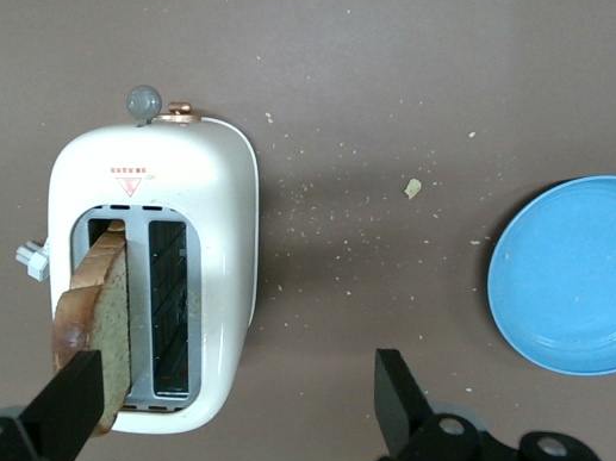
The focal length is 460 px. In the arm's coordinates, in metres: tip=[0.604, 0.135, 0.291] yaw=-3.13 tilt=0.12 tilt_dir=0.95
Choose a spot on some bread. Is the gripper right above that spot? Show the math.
Bread: pixel (92, 311)
Spot straight below the gripper: (280, 191)
Error right in the picture ~ -0.094 m
Error up in the picture ~ -0.022 m
Picture right, in the arm's axes = (cos(yaw), sin(yaw)) = (cos(-3.13), sin(-3.13)) = (-1.000, -0.012)
Picture up, in the arm's axes = (-sin(yaw), cos(yaw)) = (0.012, -1.000)
Move = error right * picture right + error up * picture up = -0.094 * (-1.000, -0.012) + (-0.022) * (0.012, -1.000) = (0.094, 0.023) m
New position = tip + move = (0.604, 0.135) + (0.094, 0.023) = (0.698, 0.158) m
Distance to move = sqrt(0.094**2 + 0.023**2) = 0.097 m
Lined up (within 0.02 m)? 0.097 >= 0.02, so no
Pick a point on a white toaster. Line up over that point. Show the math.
White toaster: pixel (174, 174)
Spot straight below the gripper: (280, 191)
Error right in the picture ~ -0.060 m
Error up in the picture ~ 0.045 m
Picture right, in the arm's axes = (cos(yaw), sin(yaw)) = (cos(-3.13), sin(-3.13)) = (-1.000, -0.012)
Picture up, in the arm's axes = (-sin(yaw), cos(yaw)) = (0.012, -1.000)
Move = error right * picture right + error up * picture up = -0.060 * (-1.000, -0.012) + 0.045 * (0.012, -1.000) = (0.061, -0.044) m
New position = tip + move = (0.604, 0.135) + (0.061, -0.044) = (0.665, 0.091) m
Distance to move = sqrt(0.061**2 + (-0.044)**2) = 0.075 m
Lined up before the move (within 0.02 m)? 0.075 >= 0.02, so no
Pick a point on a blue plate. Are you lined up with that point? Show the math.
Blue plate: pixel (568, 262)
Spot straight below the gripper: (280, 191)
Error right in the picture ~ 0.283 m
Error up in the picture ~ -0.072 m
Picture right, in the arm's axes = (cos(yaw), sin(yaw)) = (cos(-3.13), sin(-3.13)) = (-1.000, -0.012)
Picture up, in the arm's axes = (-sin(yaw), cos(yaw)) = (0.012, -1.000)
Move = error right * picture right + error up * picture up = 0.283 * (-1.000, -0.012) + (-0.072) * (0.012, -1.000) = (-0.284, 0.069) m
New position = tip + move = (0.604, 0.135) + (-0.284, 0.069) = (0.320, 0.204) m
Distance to move = sqrt((-0.284)**2 + 0.069**2) = 0.292 m
Lined up (within 0.02 m)? 0.292 >= 0.02, so no
